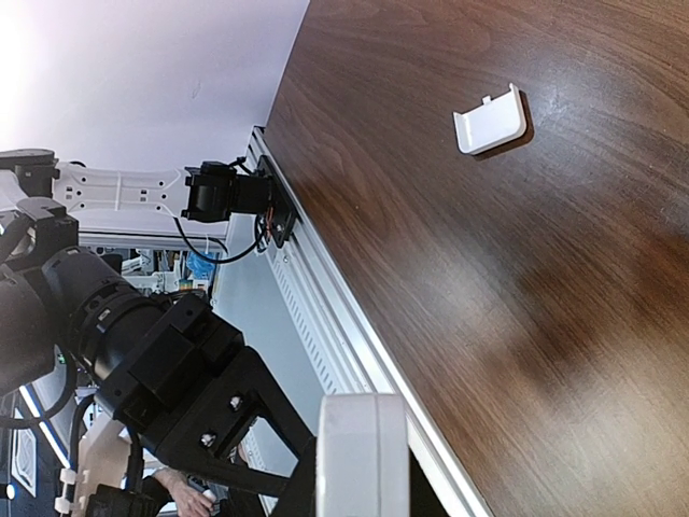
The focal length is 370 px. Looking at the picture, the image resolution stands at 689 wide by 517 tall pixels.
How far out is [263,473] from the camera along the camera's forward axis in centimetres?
13.4

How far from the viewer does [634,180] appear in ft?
0.504

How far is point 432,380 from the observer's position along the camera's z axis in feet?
0.924

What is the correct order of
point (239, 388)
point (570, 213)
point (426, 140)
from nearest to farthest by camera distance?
point (239, 388), point (570, 213), point (426, 140)

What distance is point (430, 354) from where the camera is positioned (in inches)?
11.29

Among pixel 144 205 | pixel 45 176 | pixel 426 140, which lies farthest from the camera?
pixel 144 205

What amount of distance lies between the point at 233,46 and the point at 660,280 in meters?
0.697

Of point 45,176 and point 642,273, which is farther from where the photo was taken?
point 45,176

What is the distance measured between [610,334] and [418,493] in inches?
6.53

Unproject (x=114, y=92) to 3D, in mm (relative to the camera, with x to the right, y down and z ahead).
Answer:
(-433, -302, 530)

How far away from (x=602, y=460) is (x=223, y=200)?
1.737 ft

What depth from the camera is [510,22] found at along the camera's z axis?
0.215 meters

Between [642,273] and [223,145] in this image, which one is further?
[223,145]

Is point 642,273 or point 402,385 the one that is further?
point 402,385

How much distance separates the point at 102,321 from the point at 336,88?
38.9cm

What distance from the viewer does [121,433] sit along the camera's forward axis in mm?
131

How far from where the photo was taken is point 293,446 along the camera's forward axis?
0.484ft

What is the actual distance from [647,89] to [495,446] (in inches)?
9.82

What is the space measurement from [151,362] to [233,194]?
0.440m

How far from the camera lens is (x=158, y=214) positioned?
727 mm

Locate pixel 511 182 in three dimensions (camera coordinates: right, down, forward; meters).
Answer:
(0.109, -0.049, 0.226)

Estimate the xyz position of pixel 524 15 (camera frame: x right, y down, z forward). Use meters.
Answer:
(0.127, -0.175, 0.204)

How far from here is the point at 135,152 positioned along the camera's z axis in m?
0.621
